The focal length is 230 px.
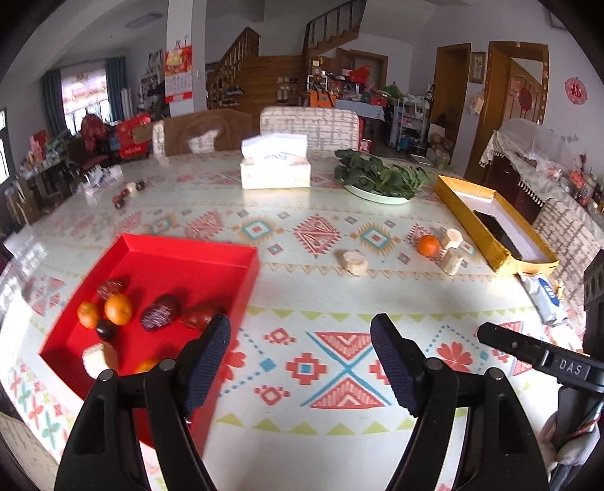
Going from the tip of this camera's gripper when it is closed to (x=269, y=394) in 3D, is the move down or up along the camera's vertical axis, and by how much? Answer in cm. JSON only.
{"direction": "down", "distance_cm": 8.7}

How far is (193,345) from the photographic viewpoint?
0.08 metres

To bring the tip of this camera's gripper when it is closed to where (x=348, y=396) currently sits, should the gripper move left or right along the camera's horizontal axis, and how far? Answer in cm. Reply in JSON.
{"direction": "right", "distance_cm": 4.2}

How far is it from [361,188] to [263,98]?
11.545 ft

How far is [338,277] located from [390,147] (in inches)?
156.72

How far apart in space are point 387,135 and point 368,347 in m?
4.26

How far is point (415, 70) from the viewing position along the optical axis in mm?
3027

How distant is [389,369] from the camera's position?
0.273 feet

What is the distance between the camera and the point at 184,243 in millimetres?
275

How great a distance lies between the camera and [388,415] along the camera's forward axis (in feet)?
0.52

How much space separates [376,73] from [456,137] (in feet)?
7.75

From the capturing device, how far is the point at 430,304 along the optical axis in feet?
0.83

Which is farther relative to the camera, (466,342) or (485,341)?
(466,342)

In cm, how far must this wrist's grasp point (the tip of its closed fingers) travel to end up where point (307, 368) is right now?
9.6

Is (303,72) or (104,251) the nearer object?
(104,251)

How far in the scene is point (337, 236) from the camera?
34.7 centimetres

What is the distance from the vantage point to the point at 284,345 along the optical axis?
8.41 inches

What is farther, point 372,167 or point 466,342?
point 372,167

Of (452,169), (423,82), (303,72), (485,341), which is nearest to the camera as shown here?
(485,341)

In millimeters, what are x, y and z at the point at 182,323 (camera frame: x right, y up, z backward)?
(-119, -68, -204)

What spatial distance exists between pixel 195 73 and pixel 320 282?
277.2 cm

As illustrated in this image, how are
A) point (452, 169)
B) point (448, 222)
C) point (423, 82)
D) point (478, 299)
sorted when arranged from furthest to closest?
point (423, 82) → point (452, 169) → point (448, 222) → point (478, 299)

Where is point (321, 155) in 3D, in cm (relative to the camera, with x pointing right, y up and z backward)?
(5.9, 29.7, -64.8)

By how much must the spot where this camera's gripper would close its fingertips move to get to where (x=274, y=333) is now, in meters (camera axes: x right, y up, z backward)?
(-0.026, -0.044, -0.092)

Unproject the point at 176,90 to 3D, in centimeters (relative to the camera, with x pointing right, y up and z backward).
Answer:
(-137.1, 180.4, -179.6)

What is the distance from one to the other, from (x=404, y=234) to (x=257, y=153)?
32.0cm

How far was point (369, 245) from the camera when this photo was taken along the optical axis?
333 mm
